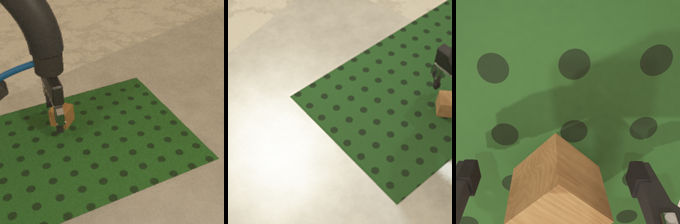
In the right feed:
Is the cube at (557, 188) less than 6 cm away from where the picture was taken? Return a boolean.
False
Is the point at (671, 175) less than 9 cm away from where the picture was taken? Return a boolean.
False
Is the point at (661, 117) less than 30 cm away from where the picture was taken? Return a boolean.
True
